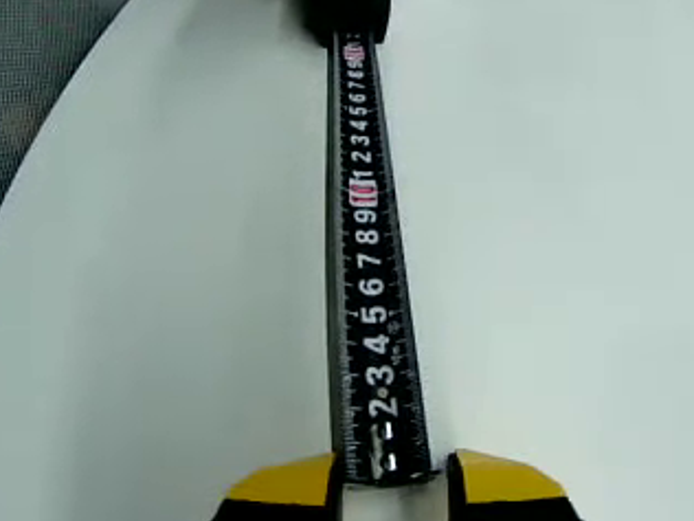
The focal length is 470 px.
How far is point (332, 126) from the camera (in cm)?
19.7
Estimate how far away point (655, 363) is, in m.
0.145
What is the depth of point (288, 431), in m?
0.132
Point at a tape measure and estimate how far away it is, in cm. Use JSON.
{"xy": [376, 385], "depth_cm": 12.5}
